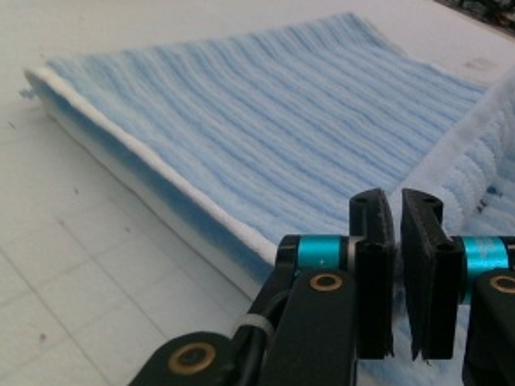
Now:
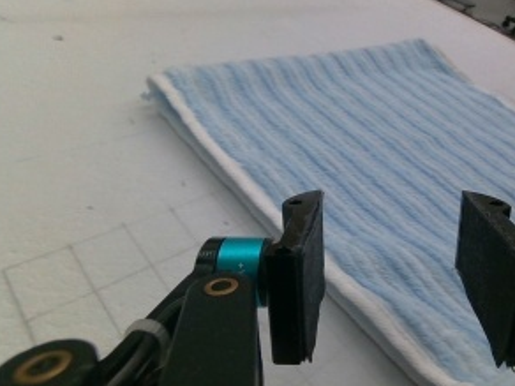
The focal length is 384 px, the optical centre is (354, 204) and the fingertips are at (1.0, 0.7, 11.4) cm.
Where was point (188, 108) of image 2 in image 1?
[78, 94]
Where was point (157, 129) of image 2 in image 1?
[45, 133]
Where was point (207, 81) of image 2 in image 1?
[101, 69]
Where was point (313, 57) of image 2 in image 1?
[229, 39]
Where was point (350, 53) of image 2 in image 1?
[272, 33]
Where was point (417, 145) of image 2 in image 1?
[345, 124]
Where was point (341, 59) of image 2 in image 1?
[262, 39]
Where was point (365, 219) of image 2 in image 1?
[289, 200]
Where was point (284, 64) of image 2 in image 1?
[196, 48]
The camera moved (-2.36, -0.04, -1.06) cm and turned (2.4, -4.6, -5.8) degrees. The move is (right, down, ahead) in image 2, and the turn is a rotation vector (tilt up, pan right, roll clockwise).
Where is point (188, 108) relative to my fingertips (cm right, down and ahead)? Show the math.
Same point in image 1: (78, 94)
Lens distortion: small
Corrected for the turn = (78, 94) rotated by (-2.4, 4.6, 5.8) degrees = (136, 92)
Disparity in x = 136 - 188 = -52 px
Pixels from centre = 136 - 354 = -218 px
Depth = (focal length × move right - pixels from centre × move ahead) / disparity = (384 × (-2.36) - (-218) × (-1.06)) / (-52) = (-906.24 - 231.08) / (-52) = -1137.32 / (-52) = 21.9 cm
Right of the camera = (x - centre x) × depth / focal length = (188 - 354) × 21.9 / 384 = -9.5 cm
Down from the camera = (y - centre y) × depth / focal length = (108 - 204) × 21.9 / 384 = -5.5 cm
From the fingertips = (right, down, depth) - fingertips = (-9.5, -5.5, 21.9) - (1.0, 0.7, 11.4) = (-10.5, -6.2, 10.5) cm
Between the fingers? no
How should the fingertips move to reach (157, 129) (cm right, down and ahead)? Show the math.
Same point in image 1: (45, 133)
Lens distortion: small
Corrected for the turn = (45, 133) rotated by (-2.4, 4.6, 5.8) degrees = (102, 126)
Disparity in x = 102 - 157 = -55 px
Pixels from centre = 102 - 354 = -252 px
Depth = (focal length × move right - pixels from centre × move ahead) / disparity = (384 × (-2.36) - (-252) × (-1.06)) / (-55) = (-906.24 - 267.12) / (-55) = -1173.36 / (-55) = 21.3 cm
Right of the camera = (x - centre x) × depth / focal length = (157 - 354) × 21.3 / 384 = -10.9 cm
Down from the camera = (y - centre y) × depth / focal length = (129 - 204) × 21.3 / 384 = -4.2 cm
From the fingertips = (right, down, depth) - fingertips = (-10.9, -4.2, 21.3) - (1.0, 0.7, 11.4) = (-11.9, -4.9, 9.9) cm
Between the fingers? no
